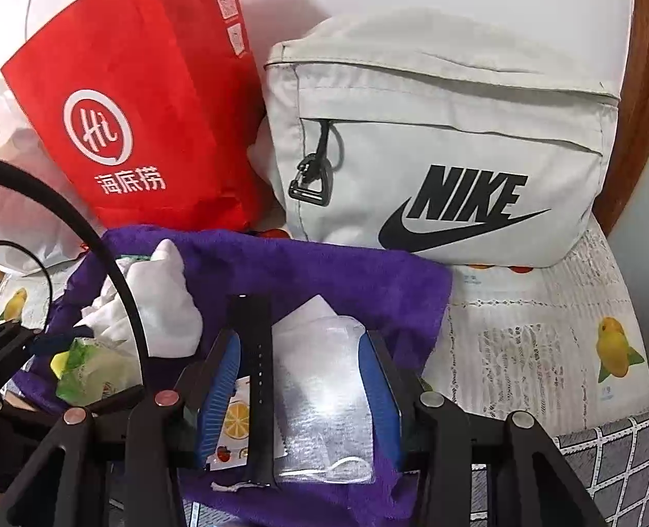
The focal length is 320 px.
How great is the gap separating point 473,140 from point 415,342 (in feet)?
0.476

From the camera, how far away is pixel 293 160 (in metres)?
0.242

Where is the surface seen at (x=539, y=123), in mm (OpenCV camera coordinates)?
(168, -105, 185)

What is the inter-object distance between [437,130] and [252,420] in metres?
0.233

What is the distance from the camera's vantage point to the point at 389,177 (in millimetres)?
215

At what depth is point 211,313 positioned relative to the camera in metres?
0.262

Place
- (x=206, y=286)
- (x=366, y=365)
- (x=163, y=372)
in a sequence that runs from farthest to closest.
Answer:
(x=206, y=286), (x=163, y=372), (x=366, y=365)

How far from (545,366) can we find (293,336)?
0.676ft

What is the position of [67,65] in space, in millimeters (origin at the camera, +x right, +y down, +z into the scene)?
(-204, -162, 154)

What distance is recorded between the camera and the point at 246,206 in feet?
0.943

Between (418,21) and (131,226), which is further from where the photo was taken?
(131,226)

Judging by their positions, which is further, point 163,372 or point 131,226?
point 131,226

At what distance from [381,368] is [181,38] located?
0.226 m

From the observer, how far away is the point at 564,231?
0.224 m

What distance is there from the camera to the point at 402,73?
0.187 meters

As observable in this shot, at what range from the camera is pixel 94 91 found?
0.582 ft

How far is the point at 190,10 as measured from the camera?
15.6 centimetres

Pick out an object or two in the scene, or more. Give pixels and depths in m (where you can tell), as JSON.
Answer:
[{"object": "white cloth", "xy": [169, 304], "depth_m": 0.228}, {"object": "fruit-print cloth", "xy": [540, 335], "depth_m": 0.222}, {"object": "clear plastic pouch", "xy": [324, 402]}, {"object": "red paper bag", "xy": [148, 113], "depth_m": 0.198}, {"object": "black watch strap", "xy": [259, 371], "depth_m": 0.202}, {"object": "grey Nike bag", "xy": [442, 134], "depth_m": 0.197}]
